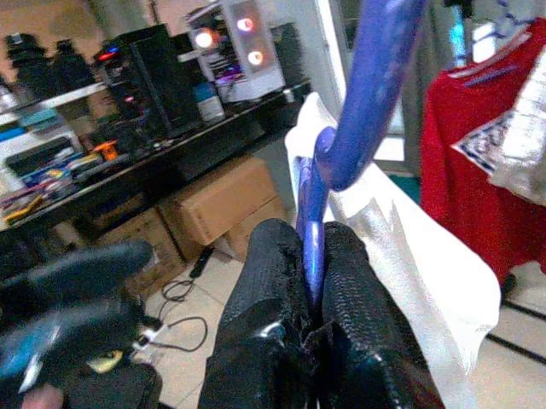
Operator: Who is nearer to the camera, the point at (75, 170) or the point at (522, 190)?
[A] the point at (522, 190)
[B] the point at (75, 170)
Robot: A
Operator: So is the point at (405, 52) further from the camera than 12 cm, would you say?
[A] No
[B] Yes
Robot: A
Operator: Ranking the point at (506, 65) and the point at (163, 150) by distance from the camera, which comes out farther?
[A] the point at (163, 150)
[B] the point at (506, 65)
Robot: A
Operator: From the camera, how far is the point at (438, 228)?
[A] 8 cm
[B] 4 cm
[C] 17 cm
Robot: C
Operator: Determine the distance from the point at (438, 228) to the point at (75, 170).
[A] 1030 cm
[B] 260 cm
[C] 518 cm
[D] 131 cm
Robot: D
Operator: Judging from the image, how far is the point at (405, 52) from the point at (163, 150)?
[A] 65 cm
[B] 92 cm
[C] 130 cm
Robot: C
